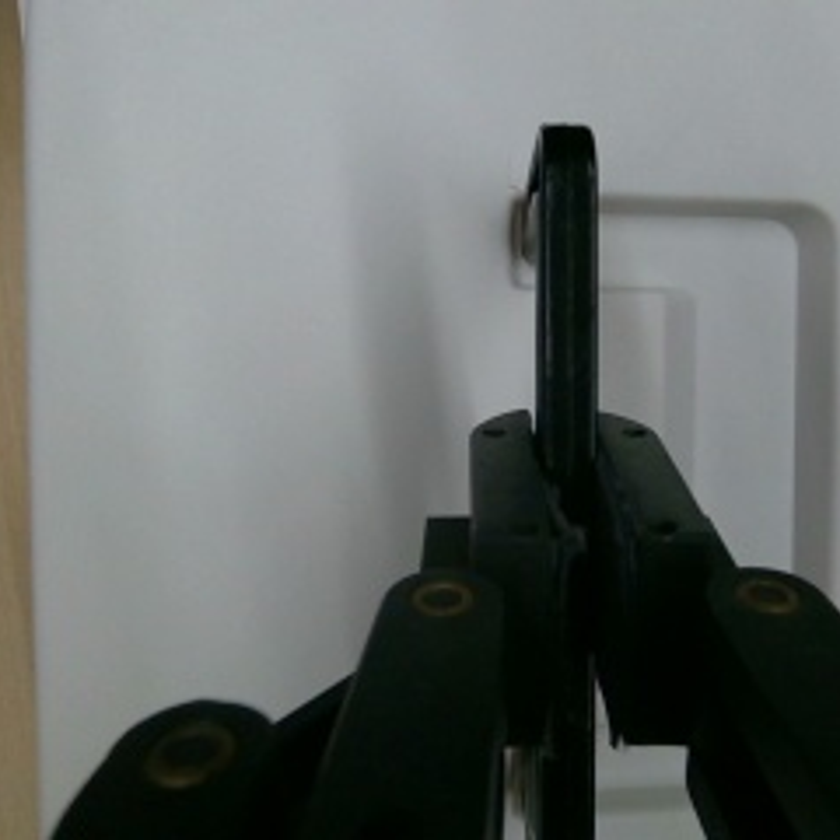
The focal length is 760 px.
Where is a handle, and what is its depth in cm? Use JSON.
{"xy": [565, 299], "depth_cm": 9.0}
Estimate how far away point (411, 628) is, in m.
0.066
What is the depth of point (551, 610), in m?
0.077
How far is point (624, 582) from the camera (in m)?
0.077
